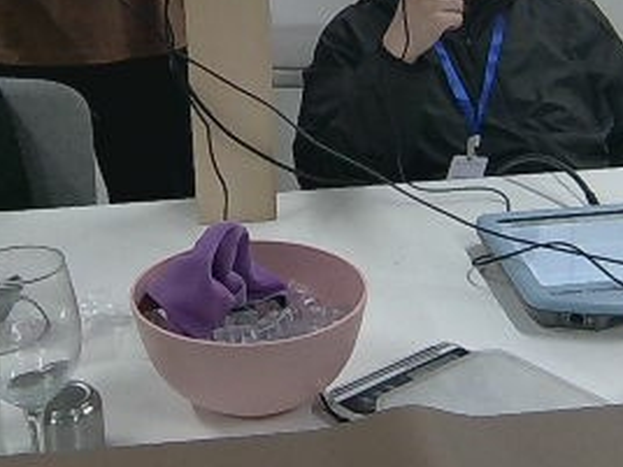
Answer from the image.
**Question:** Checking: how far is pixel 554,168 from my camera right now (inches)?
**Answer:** Maybe 57.8 inches.

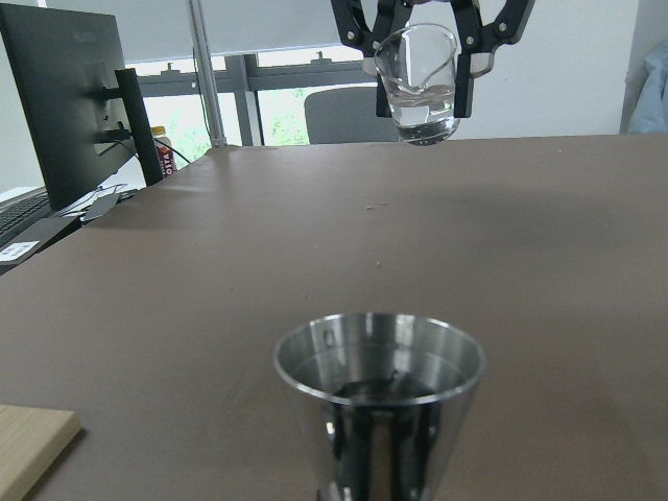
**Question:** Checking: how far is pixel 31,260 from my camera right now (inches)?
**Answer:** Maybe 27.7 inches.

